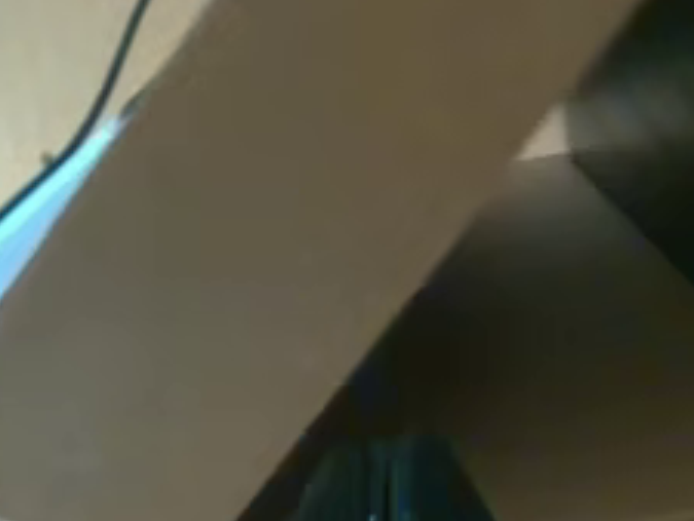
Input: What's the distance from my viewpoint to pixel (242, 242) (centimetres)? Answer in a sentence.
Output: Pixel (242, 242) has a depth from the camera of 11 cm.
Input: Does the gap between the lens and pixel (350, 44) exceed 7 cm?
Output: Yes.
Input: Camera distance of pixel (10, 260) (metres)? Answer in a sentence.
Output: The distance from the camera to pixel (10, 260) is 0.50 m.
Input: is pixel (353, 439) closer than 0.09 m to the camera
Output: No.
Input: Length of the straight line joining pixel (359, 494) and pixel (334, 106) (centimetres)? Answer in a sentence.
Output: From pixel (359, 494) to pixel (334, 106) it is 4 cm.
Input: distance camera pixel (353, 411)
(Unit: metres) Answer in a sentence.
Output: In this image, the depth of pixel (353, 411) is roughly 0.17 m.
